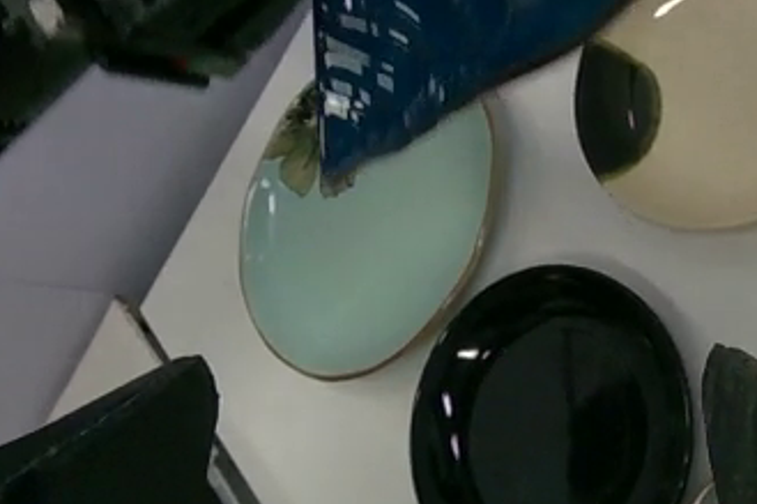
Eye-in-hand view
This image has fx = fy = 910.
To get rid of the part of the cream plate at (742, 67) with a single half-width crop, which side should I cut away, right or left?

Right

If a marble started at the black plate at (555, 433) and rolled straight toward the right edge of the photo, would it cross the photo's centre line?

No

